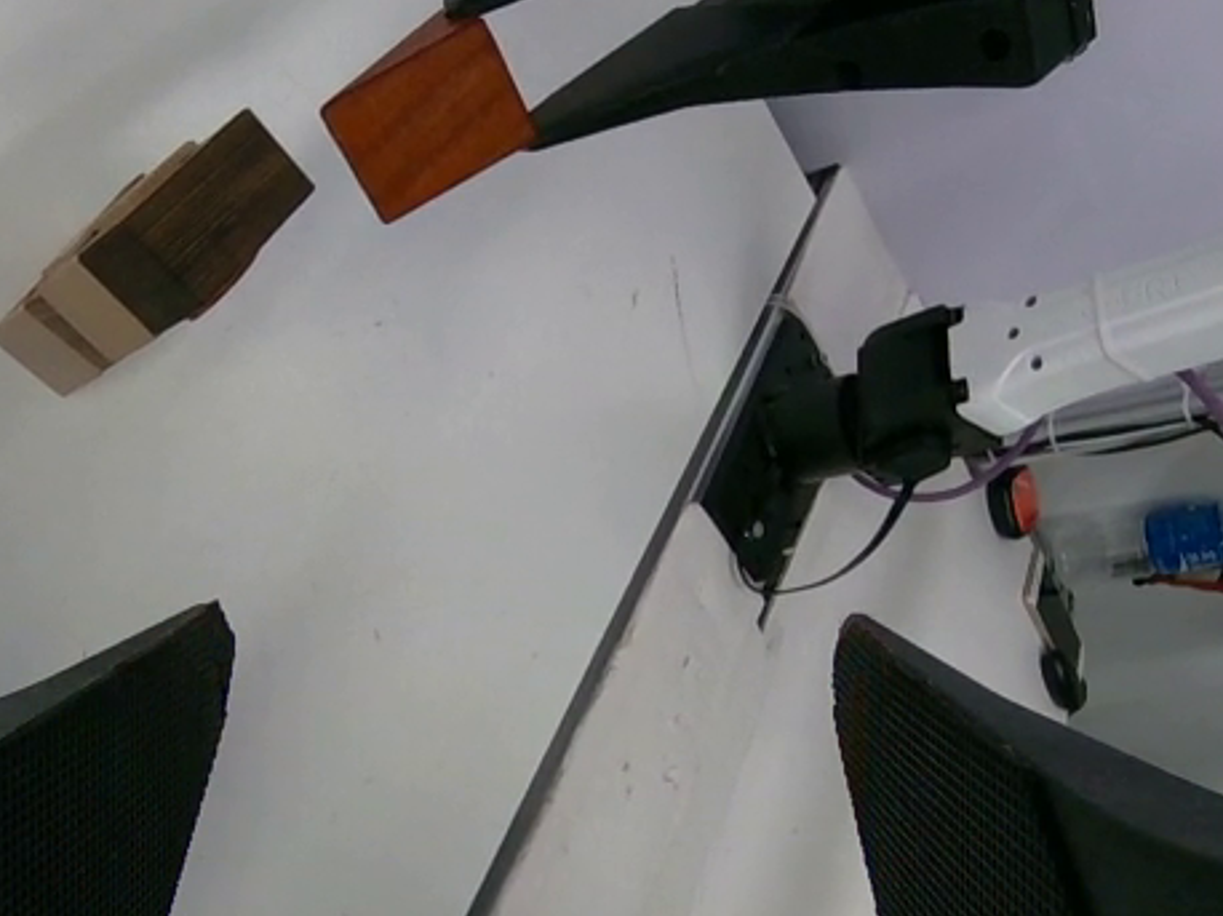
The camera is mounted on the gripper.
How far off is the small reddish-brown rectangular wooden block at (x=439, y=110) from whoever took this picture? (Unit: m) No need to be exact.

Its depth is about 0.23 m.

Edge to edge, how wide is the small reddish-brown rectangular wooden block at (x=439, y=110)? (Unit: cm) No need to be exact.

Roughly 4 cm.

